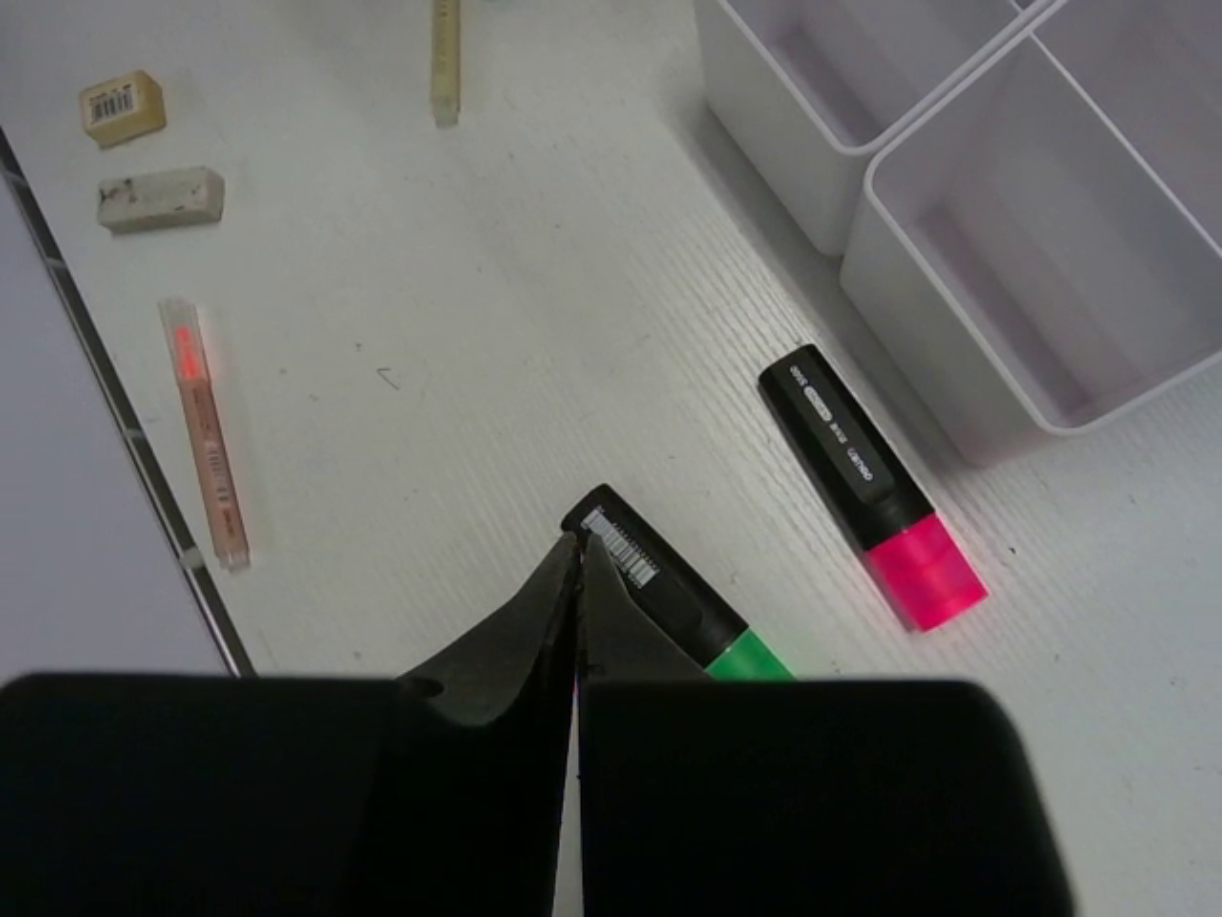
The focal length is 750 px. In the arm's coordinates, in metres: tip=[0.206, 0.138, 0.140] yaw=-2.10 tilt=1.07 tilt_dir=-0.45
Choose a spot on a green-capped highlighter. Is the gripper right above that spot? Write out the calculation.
Green-capped highlighter: at (673, 608)
Going straight down, the gripper lands at: (645, 575)
Gap right in the picture ≈ 0.009 m
Gap up in the picture ≈ -0.012 m
Picture right, in the arm's axes = (cos(yaw), sin(yaw)) = (cos(-2.10), sin(-2.10)) = (-0.505, -0.863)
Picture up, in the arm's axes = (-sin(yaw), cos(yaw)) = (0.863, -0.505)
Move = gap right × picture right + gap up × picture up = 0.009 × (-0.505, -0.863) + (-0.012) × (0.863, -0.505) = (-0.015, -0.002) m
Target = tip + move = (0.206, 0.138) + (-0.015, -0.002) = (0.191, 0.136) m
Distance to move = √((-0.015)² + (-0.002)²) = 0.015 m
Lined up (within 0.02 m)? 0.015 < 0.02, so yes
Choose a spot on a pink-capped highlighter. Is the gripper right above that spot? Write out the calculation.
Pink-capped highlighter: at (858, 469)
Going straight down, the gripper lands at: (645, 575)
Gap right in the picture ≈ 0.073 m
Gap up in the picture ≈ 0.035 m
Picture right, in the arm's axes = (cos(yaw), sin(yaw)) = (cos(-2.10), sin(-2.10)) = (-0.505, -0.863)
Picture up, in the arm's axes = (-sin(yaw), cos(yaw)) = (0.863, -0.505)
Move = gap right × picture right + gap up × picture up = 0.073 × (-0.505, -0.863) + 0.035 × (0.863, -0.505) = (-0.007, -0.081) m
Target = tip + move = (0.206, 0.138) + (-0.007, -0.081) = (0.199, 0.057) m
Distance to move = √((-0.007)² + (-0.081)²) = 0.081 m
Lined up (within 0.02 m)? 0.081 ≥ 0.02, so no
